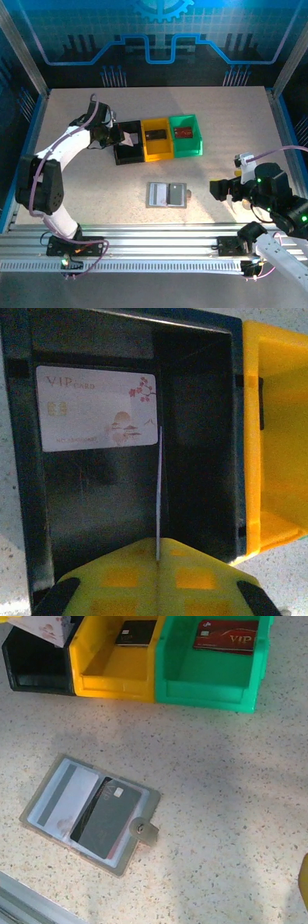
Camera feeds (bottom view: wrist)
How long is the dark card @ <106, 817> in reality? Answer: 8 cm
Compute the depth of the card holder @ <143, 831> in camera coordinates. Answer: 31 cm
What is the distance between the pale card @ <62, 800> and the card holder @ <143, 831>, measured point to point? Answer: 12 cm
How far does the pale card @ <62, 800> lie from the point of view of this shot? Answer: 38 cm
